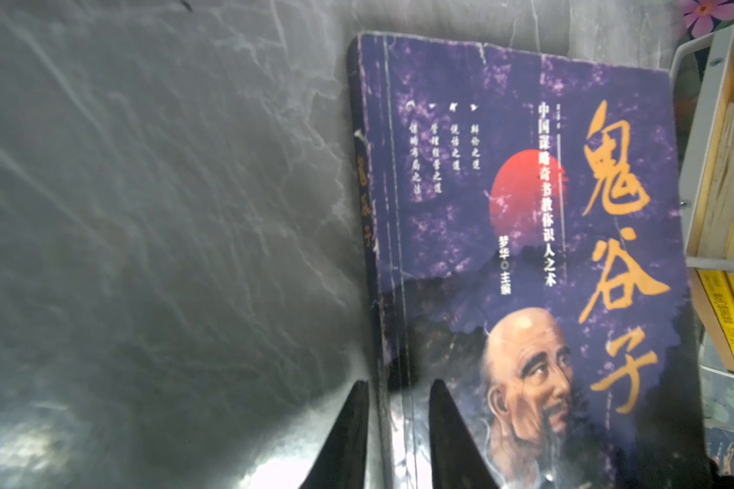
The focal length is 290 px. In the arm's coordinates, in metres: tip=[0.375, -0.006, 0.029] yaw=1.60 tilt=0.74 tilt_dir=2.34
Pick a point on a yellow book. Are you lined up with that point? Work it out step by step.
Yellow book: at (726, 319)
Going straight down, the gripper lands at: (398, 399)
Gap right in the picture ≈ 0.312 m
Gap up in the picture ≈ -0.017 m, ignoring height (the point only appears above the landing spot because of the viewpoint)
Picture right, in the arm's axes = (cos(yaw), sin(yaw)) = (cos(1.60), sin(1.60)) = (-0.029, 1.000)
Picture up, in the arm's axes = (-sin(yaw), cos(yaw)) = (-1.000, -0.029)
Move = gap right × picture right + gap up × picture up = 0.312 × (-0.029, 1.000) + (-0.017) × (-1.000, -0.029) = (0.008, 0.312) m
Goal = tip + move = (0.375, -0.006) + (0.008, 0.312) = (0.383, 0.306) m
Length of the move = √(0.008² + 0.312²) = 0.312 m
Lined up (within 0.02 m)? 0.312 ≥ 0.02, so no
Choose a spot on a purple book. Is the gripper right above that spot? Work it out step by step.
Purple book: at (517, 158)
Going straight down, the gripper lands at: (398, 399)
Gap right in the picture ≈ 0.047 m
Gap up in the picture ≈ 0.077 m
Picture right, in the arm's axes = (cos(yaw), sin(yaw)) = (cos(1.60), sin(1.60)) = (-0.029, 1.000)
Picture up, in the arm's axes = (-sin(yaw), cos(yaw)) = (-1.000, -0.029)
Move = gap right × picture right + gap up × picture up = 0.047 × (-0.029, 1.000) + 0.077 × (-1.000, -0.029) = (-0.078, 0.045) m
Goal = tip + move = (0.375, -0.006) + (-0.078, 0.045) = (0.297, 0.039) m
Length of the move = √((-0.078)² + 0.045²) = 0.090 m
Lined up (within 0.02 m)? 0.090 ≥ 0.02, so no
